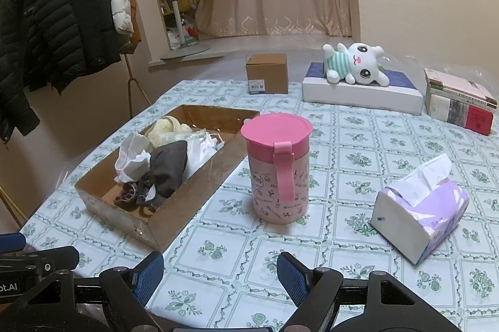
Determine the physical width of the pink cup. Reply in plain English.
Roughly 7.8 centimetres.

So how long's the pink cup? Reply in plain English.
Roughly 15.8 centimetres.

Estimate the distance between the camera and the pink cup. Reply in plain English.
Maybe 30.0 centimetres.

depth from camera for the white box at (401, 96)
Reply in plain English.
I'd estimate 53.8 centimetres.

